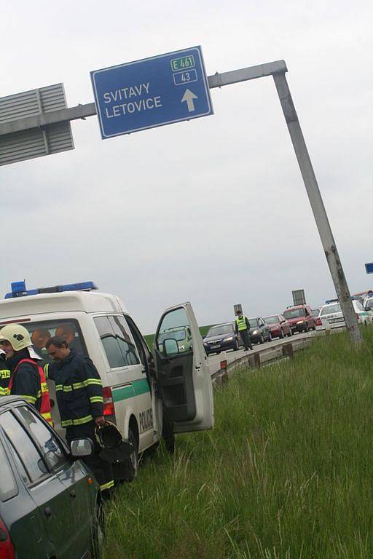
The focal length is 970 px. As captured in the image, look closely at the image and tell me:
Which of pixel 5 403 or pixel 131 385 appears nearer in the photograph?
pixel 5 403

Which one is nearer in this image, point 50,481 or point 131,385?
point 50,481

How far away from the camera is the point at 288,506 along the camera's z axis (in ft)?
21.7

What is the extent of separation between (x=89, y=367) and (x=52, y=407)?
26.4 inches

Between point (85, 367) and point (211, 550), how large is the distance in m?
2.77

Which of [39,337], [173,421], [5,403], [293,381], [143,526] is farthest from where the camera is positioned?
[293,381]

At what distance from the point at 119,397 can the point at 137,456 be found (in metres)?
0.71

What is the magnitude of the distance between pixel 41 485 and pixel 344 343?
16.7 m

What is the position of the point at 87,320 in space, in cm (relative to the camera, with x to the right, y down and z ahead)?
(-91, 38, 888)

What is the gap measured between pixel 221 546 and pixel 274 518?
0.56 m

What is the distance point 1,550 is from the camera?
3.86 meters

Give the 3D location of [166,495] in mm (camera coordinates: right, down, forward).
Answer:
(-151, 1627, 7293)

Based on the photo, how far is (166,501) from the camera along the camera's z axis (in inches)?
279

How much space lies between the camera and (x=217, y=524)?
6484 millimetres

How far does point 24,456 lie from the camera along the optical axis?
4.86 meters

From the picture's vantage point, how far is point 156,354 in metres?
10.9

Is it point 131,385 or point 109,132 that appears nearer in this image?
point 131,385

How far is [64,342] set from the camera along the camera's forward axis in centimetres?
833

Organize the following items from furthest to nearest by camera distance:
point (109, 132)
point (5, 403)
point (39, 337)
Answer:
point (109, 132), point (39, 337), point (5, 403)

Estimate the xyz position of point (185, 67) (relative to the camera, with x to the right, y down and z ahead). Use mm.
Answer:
(-21, -4123, 18797)

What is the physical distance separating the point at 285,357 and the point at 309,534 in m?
16.1

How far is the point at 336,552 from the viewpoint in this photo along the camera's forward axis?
5.71 m

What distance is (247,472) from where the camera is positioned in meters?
7.70
